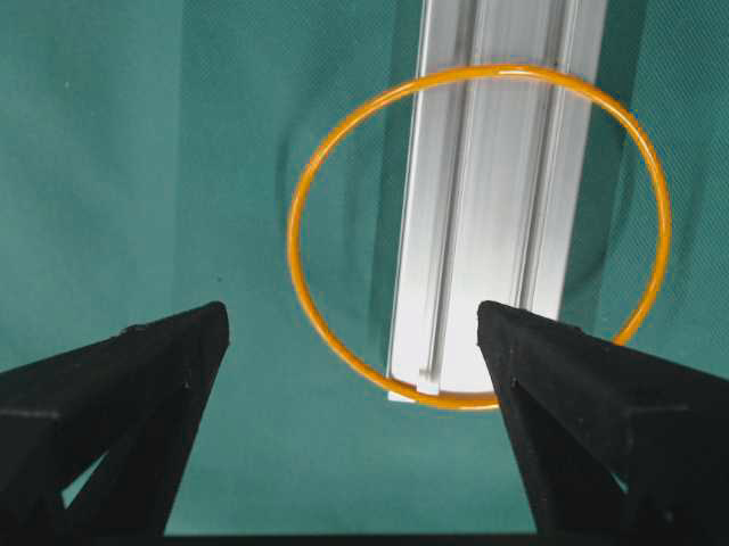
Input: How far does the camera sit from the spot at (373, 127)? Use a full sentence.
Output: Seen from the camera, the spot at (373, 127) lies at a depth of 29.9 cm.
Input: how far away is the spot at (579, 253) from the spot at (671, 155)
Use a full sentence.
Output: The direct distance between the spot at (671, 155) and the spot at (579, 253) works out to 5.5 cm.
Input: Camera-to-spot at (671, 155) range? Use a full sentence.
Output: The spot at (671, 155) sits 30.0 cm from the camera.
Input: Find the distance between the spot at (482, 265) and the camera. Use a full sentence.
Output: Along the camera's viewing axis, the spot at (482, 265) is 28.7 cm out.
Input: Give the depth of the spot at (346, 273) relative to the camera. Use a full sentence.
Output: The camera sees the spot at (346, 273) at a depth of 32.4 cm.
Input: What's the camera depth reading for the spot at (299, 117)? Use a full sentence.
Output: From the lens, the spot at (299, 117) is about 29.9 cm away.
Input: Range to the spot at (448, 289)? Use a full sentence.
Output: Seen from the camera, the spot at (448, 289) lies at a depth of 29.8 cm.
